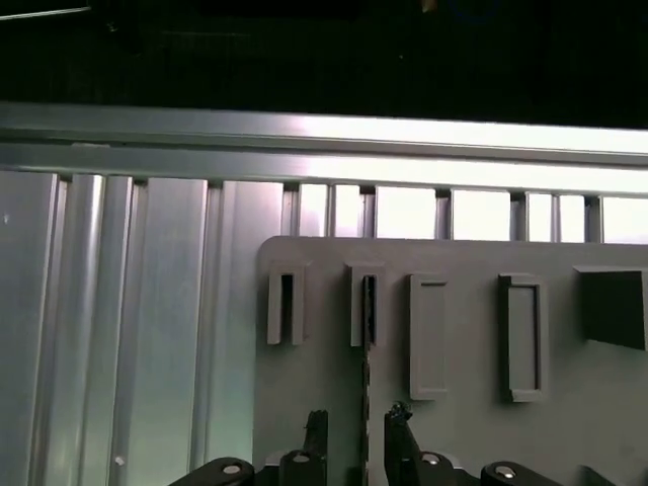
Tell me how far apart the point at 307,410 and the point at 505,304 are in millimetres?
110

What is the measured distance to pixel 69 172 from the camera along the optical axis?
205mm

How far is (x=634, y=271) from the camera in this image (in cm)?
16.7

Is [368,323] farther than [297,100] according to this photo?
No

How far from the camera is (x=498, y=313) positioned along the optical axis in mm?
199

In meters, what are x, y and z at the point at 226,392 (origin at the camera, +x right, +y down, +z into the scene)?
(-0.048, 0.072, 0.200)

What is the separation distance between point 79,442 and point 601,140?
1.025ft

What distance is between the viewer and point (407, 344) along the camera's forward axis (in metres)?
0.192

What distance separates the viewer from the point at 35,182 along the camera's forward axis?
204 millimetres

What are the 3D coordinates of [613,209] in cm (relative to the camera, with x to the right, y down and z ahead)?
(15.4, -2.1, 21.0)

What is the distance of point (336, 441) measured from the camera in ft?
0.643

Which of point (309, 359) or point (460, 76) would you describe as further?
point (460, 76)

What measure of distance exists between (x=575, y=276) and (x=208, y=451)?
0.205m

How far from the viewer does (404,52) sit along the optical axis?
3.113 ft

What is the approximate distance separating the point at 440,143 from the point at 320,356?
12.6 cm

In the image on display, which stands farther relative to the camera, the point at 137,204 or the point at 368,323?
the point at 137,204

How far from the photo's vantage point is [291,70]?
95.2cm
